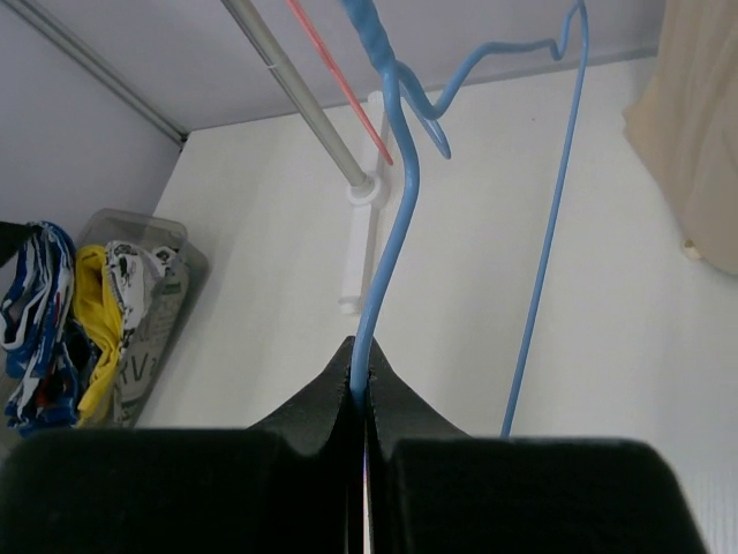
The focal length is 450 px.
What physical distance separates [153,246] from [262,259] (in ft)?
0.82

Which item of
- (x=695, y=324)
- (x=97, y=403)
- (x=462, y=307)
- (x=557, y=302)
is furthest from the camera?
(x=97, y=403)

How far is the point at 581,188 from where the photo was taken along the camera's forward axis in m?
0.52

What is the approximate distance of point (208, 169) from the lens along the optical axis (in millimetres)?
891

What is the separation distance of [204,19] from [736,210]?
2.428ft

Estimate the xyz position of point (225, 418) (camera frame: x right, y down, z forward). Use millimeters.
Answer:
(-196, 188, 616)

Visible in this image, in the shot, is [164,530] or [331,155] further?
[331,155]

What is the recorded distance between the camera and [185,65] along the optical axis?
81.0cm

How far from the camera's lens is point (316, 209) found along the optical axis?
70.2 centimetres

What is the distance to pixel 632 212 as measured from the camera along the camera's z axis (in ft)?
1.58

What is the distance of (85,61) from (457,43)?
0.69 m

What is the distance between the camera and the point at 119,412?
654 mm

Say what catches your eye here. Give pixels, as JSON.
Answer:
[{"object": "wire", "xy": [405, 208]}]

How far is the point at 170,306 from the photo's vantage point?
27.10 inches

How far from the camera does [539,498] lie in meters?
0.03

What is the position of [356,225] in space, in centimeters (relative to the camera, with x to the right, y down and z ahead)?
(-1.6, -7.6, 62.5)

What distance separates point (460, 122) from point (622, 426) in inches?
17.24

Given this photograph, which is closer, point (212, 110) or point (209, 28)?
point (209, 28)
